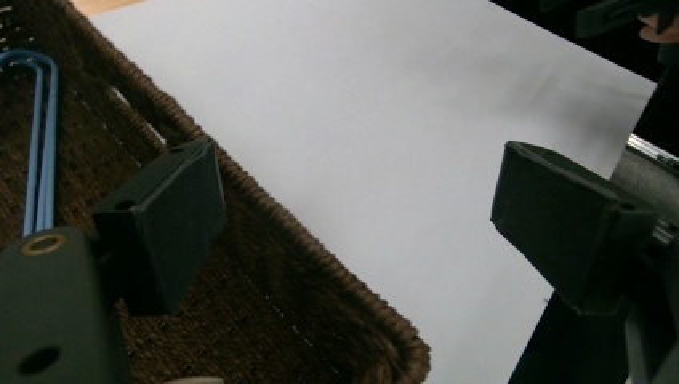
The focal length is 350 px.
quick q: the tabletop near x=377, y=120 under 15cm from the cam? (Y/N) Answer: N
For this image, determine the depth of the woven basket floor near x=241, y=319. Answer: It's about 21.3cm away.
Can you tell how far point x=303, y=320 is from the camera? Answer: 18.5cm from the camera.
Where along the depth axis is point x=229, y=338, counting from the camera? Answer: Maybe 20.5cm.
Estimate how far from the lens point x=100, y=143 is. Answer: About 27.0cm from the camera.
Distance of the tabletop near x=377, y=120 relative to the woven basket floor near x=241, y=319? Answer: About 21.7cm.
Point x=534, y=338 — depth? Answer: Roughly 24.3cm from the viewpoint.
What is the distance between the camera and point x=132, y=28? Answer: 36.1cm, roughly.
